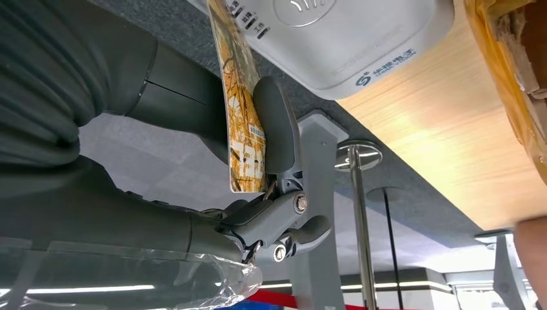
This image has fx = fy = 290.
camera depth of the spot at [494, 26]: 111 mm
the spot at [307, 159] depth estimate: 1563 mm
sensor-to-spot at [242, 18] distance: 156 mm
